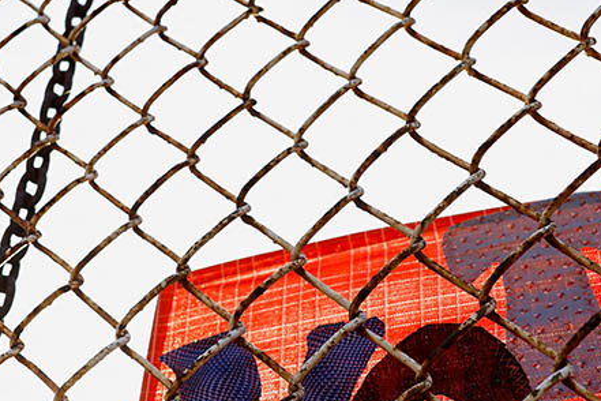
[request] Work out how far the letter t on sign is from the camera's viewpoint. A rough figure will do.
[reply] The camera is 82 cm from the letter t on sign.
